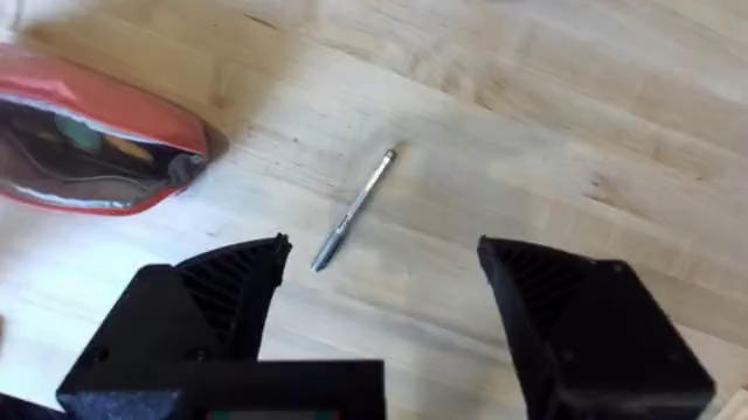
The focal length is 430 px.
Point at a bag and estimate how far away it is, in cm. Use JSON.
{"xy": [101, 147], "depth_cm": 36.4}
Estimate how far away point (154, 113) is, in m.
0.345
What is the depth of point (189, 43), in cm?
39.6
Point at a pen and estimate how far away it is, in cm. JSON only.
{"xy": [354, 210], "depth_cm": 42.5}
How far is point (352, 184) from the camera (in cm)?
42.3
